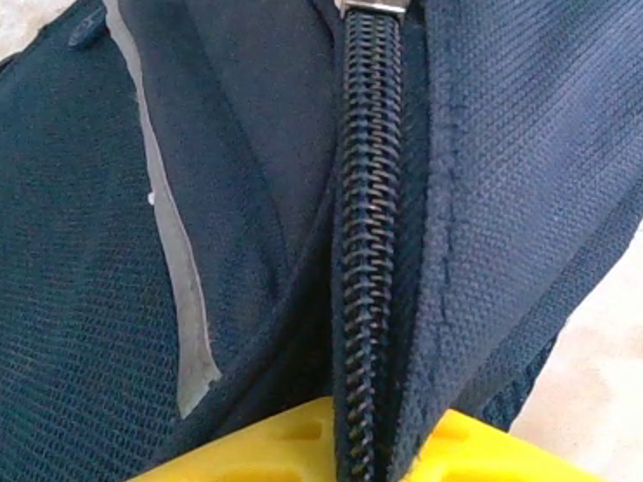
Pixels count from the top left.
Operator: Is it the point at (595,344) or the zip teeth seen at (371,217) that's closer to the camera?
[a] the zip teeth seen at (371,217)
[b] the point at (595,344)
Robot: a
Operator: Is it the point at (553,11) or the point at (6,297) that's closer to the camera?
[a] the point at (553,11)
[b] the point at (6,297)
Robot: a
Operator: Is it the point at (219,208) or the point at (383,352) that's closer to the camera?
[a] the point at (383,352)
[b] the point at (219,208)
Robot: a
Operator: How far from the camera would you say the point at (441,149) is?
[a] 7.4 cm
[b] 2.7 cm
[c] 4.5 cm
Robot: a
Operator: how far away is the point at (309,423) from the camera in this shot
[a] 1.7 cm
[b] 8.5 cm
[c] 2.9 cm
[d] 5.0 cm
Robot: b
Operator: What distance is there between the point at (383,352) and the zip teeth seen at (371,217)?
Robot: 1.4 cm
